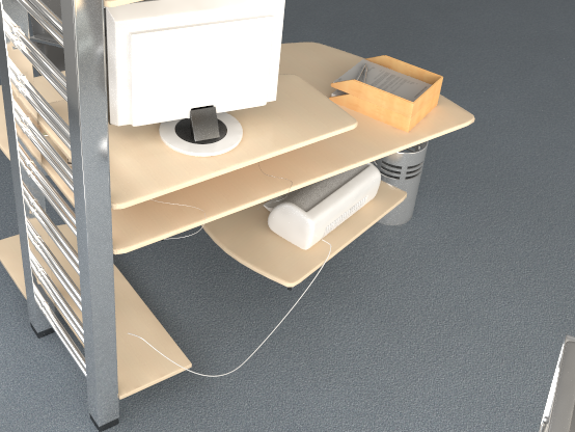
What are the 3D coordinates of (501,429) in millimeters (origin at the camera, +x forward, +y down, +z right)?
(3078, 699, 702)

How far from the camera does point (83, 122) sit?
85.9 inches

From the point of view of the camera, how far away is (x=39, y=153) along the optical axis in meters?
2.75

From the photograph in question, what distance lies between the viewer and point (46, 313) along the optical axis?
313cm

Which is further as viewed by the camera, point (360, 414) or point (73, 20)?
point (360, 414)

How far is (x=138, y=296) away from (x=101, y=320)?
1.94 ft

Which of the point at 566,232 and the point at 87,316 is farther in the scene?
the point at 566,232

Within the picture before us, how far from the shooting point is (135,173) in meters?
2.51

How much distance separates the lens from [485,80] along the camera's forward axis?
4879 millimetres

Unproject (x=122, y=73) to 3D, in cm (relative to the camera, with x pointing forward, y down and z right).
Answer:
(248, -39, -45)

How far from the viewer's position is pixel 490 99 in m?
4.73

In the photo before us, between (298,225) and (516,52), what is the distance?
250cm

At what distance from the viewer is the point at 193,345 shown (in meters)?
3.24

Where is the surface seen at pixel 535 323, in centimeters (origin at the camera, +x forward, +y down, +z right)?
(348, 40, 92)

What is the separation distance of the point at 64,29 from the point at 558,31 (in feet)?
13.0

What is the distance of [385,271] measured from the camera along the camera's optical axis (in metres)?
3.63

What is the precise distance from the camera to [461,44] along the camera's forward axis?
5177 millimetres

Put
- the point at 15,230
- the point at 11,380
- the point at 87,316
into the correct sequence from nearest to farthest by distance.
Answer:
the point at 87,316 < the point at 11,380 < the point at 15,230

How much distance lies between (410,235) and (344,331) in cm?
65

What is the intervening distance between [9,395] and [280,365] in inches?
35.9

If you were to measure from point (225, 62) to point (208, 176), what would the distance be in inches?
12.9

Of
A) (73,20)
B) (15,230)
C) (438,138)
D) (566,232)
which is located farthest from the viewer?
(438,138)
